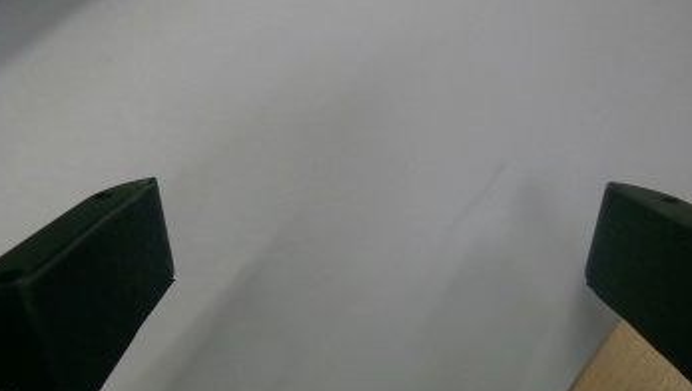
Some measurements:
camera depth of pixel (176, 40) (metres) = 0.16
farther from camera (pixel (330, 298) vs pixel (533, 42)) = pixel (533, 42)
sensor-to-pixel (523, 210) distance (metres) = 0.12
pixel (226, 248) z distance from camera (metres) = 0.12
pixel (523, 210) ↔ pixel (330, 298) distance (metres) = 0.06
